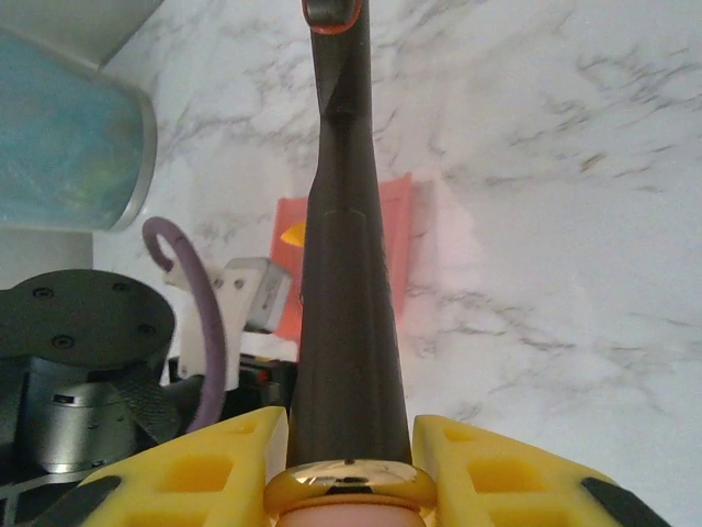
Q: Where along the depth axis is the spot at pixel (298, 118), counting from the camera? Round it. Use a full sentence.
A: The distance between the camera and the spot at pixel (298, 118) comes out to 40 cm.
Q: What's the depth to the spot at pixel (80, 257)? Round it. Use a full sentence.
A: The distance between the camera and the spot at pixel (80, 257) comes out to 70 cm.
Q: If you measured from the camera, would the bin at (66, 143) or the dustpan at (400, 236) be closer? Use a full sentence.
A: In the depth comparison of the bin at (66, 143) and the dustpan at (400, 236), the closer one is the dustpan.
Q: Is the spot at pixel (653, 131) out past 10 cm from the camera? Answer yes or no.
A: yes
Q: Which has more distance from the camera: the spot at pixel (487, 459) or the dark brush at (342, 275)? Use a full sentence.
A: Between the spot at pixel (487, 459) and the dark brush at (342, 275), the one that lies farther from the camera is the dark brush at (342, 275).
